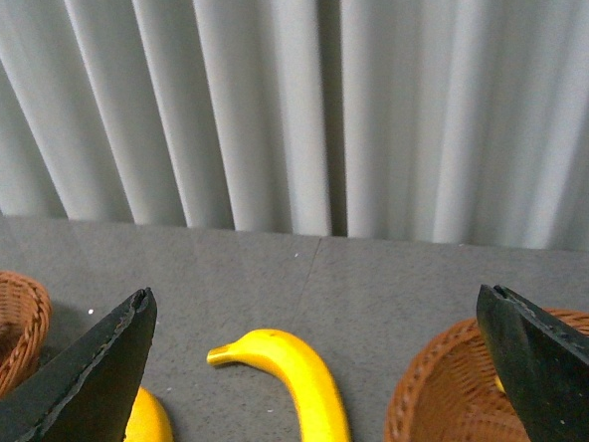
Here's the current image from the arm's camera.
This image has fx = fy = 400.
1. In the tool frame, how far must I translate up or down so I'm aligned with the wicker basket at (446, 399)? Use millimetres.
down 210 millimetres
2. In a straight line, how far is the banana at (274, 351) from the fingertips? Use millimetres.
279 millimetres
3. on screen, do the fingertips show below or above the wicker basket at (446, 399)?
above
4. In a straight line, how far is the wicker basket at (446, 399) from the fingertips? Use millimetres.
270 millimetres
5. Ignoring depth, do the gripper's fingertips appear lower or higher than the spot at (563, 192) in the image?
lower
